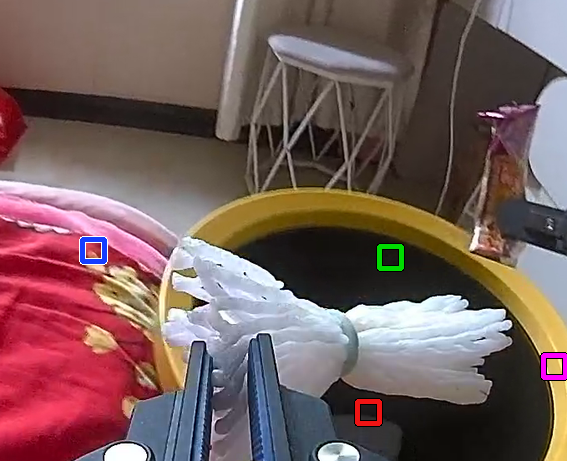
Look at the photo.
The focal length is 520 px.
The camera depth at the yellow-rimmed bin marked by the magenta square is 0.297 m.
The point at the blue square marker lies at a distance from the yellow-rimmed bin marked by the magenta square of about 0.311 m.
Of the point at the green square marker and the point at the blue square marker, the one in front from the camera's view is the point at the blue square marker.
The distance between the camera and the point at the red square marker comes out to 0.437 m.
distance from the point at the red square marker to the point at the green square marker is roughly 0.147 m
